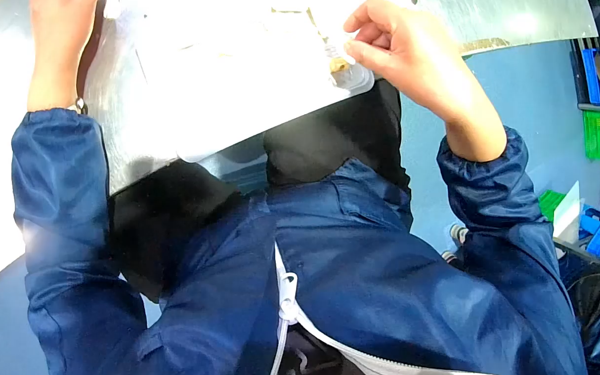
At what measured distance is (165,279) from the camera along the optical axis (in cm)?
31.5

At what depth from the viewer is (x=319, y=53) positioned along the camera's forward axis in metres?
0.30

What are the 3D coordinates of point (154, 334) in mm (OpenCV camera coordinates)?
(-96, 93, 164)

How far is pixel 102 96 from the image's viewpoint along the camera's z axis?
0.847 ft

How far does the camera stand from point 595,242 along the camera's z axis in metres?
0.98

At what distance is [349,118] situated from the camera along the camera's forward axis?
405 millimetres

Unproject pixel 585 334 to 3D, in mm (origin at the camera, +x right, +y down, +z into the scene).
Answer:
(807, 397, 487)

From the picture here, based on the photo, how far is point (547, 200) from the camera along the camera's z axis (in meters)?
1.34

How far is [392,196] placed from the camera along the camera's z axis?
43.1 centimetres

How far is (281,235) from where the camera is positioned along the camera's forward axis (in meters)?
0.23

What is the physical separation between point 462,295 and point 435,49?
0.19 metres

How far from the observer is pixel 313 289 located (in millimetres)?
164

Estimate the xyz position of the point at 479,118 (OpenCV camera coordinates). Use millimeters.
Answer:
(152, -62, 223)
